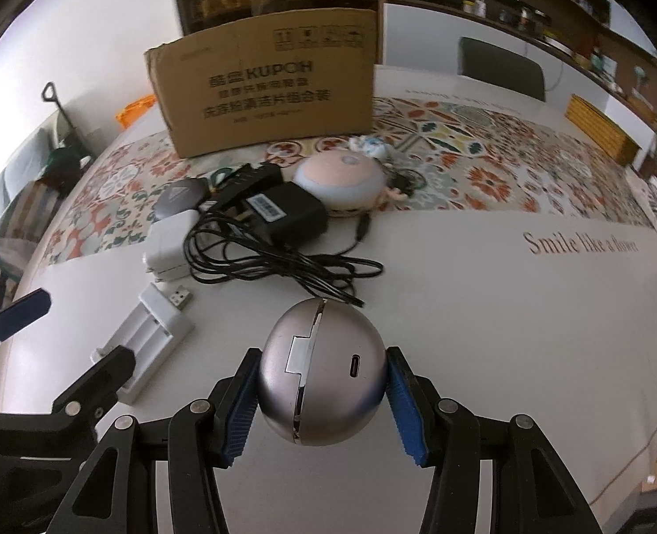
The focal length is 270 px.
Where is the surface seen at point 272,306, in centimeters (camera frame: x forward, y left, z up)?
(16.3, 3.4, -2.4)

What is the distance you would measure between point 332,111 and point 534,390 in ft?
0.998

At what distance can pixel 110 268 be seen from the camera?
0.622 feet

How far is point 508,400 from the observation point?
120 millimetres

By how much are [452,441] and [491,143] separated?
37.1 cm

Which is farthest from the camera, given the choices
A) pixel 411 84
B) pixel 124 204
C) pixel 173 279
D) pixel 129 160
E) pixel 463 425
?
pixel 411 84

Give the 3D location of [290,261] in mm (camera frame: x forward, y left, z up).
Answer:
(153, 22, 3)

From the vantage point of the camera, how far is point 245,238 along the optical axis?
159mm

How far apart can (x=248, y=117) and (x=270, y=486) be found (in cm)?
31.4

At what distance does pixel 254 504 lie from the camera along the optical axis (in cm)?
9.5

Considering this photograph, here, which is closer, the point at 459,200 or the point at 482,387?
the point at 482,387

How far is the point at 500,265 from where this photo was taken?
176 millimetres

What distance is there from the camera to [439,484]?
0.046 metres

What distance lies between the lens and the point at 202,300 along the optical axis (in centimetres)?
16.7

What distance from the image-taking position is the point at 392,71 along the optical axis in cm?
51.6

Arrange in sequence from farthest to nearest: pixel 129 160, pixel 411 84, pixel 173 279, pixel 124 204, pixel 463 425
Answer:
pixel 411 84 → pixel 129 160 → pixel 124 204 → pixel 173 279 → pixel 463 425

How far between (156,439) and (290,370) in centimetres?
5.4

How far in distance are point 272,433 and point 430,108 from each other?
1.491 feet

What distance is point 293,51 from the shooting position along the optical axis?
7.71 inches

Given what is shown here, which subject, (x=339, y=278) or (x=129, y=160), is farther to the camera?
(x=129, y=160)

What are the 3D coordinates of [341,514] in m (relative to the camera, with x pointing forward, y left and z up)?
(0.092, -0.007, -0.120)

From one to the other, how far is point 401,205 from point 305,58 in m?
0.170

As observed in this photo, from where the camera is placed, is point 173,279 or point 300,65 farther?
point 300,65
